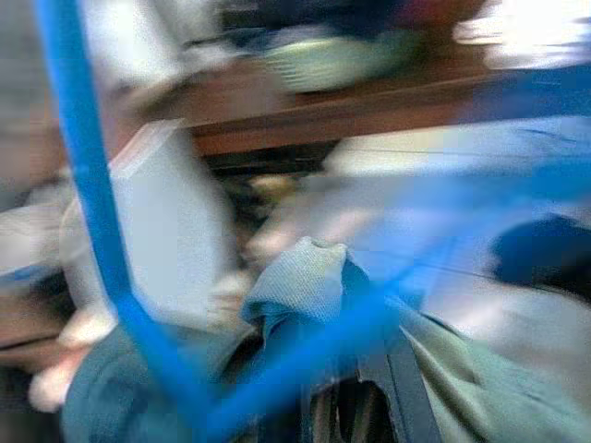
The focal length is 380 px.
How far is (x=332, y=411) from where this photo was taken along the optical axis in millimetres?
68

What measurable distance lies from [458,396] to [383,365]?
41mm

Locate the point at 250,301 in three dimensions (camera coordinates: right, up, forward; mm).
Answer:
(-11, -21, 91)

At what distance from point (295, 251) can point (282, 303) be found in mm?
23

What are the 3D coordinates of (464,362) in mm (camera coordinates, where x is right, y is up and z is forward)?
(47, -41, 103)

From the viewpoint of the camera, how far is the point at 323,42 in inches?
20.48

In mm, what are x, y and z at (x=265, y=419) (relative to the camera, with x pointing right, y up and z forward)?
(-6, -38, 69)

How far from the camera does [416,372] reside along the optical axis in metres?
0.069

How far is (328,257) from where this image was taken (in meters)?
0.093

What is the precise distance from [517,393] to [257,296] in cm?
7.6

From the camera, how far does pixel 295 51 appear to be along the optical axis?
53.2 centimetres

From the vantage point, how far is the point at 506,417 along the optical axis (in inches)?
3.71

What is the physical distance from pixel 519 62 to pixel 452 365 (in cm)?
46.7

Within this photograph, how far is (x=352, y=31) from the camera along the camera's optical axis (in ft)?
1.653

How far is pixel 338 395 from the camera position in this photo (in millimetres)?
69

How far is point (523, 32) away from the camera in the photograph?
48.0 centimetres
